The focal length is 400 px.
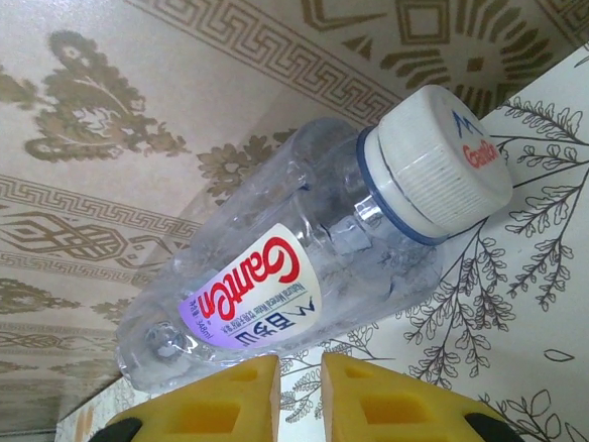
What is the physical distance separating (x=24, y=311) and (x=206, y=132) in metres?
0.171

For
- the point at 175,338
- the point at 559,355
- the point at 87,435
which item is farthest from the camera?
the point at 87,435

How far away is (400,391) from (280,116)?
0.083 metres

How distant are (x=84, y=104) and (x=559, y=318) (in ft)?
0.429

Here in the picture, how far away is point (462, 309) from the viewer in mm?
108

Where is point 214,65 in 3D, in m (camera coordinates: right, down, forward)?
(-0.021, -0.040, 0.102)

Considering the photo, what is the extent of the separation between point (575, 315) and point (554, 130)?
46 millimetres

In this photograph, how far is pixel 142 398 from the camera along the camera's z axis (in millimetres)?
290

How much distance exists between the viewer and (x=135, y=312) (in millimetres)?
178

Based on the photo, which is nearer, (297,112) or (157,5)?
(157,5)

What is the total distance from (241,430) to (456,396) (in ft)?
0.125

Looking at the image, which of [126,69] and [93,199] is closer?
[126,69]

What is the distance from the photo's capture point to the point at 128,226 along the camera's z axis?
15.8cm

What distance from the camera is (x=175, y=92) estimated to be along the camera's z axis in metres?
0.108

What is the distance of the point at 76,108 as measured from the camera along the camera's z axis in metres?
0.108

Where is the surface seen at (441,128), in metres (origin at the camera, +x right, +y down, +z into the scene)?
(0.029, -0.018, 0.078)

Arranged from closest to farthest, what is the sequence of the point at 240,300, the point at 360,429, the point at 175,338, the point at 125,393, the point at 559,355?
the point at 360,429 → the point at 559,355 → the point at 240,300 → the point at 175,338 → the point at 125,393

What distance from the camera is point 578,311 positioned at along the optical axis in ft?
0.282

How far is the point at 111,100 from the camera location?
0.107 m

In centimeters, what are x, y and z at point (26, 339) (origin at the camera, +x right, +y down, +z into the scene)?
(-17.2, 7.6, 25.0)

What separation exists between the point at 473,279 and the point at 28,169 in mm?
139

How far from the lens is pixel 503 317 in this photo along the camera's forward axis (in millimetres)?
98

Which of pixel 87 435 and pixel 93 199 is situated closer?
pixel 93 199
